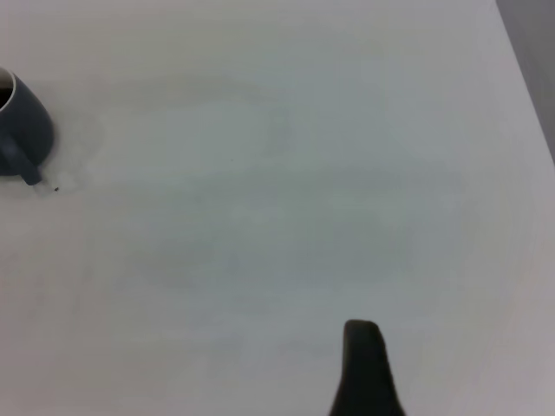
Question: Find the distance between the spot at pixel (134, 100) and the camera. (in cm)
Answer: 60.7 cm

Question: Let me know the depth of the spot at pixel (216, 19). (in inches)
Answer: 26.4 in

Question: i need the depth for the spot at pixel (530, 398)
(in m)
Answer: 0.440 m

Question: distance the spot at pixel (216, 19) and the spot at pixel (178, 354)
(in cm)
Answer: 42.2 cm

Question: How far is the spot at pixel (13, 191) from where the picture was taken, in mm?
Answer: 549 mm

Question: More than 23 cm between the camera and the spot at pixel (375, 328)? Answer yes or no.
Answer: yes

